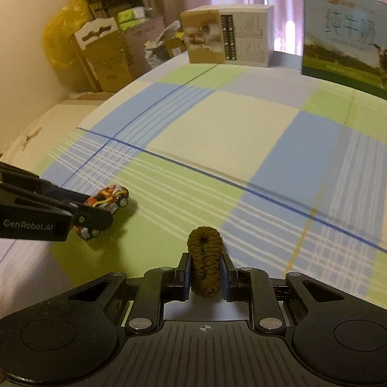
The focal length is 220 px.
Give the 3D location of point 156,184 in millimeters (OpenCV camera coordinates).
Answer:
(-40, -10, 238)

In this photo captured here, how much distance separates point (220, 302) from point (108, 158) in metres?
0.23

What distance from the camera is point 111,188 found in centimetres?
20.6

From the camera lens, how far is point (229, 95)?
0.33 m

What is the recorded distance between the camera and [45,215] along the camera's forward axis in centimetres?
10.4

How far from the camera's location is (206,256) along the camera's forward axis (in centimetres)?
13.7

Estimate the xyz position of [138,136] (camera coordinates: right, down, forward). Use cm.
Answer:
(-7.9, -8.2, 30.4)

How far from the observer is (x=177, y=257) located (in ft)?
0.59

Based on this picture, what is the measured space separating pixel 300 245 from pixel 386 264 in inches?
3.50

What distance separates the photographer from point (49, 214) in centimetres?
10.7

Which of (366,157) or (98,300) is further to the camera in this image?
(366,157)

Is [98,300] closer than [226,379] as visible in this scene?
No

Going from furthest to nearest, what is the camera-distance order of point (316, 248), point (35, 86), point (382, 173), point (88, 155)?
point (35, 86), point (88, 155), point (382, 173), point (316, 248)

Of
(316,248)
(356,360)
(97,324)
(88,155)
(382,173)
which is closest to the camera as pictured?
(356,360)

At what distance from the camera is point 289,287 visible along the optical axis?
8.0 cm

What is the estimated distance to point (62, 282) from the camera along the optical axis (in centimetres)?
18.0

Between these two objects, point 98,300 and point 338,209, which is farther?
point 338,209

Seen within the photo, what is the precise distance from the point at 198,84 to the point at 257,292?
15.18 inches

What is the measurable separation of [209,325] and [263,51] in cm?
46.7

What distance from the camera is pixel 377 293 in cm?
12.2

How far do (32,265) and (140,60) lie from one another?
3.534 ft

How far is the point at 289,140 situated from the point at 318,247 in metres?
0.14

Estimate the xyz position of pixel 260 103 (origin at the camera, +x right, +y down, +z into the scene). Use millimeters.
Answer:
(98, -137, 306)
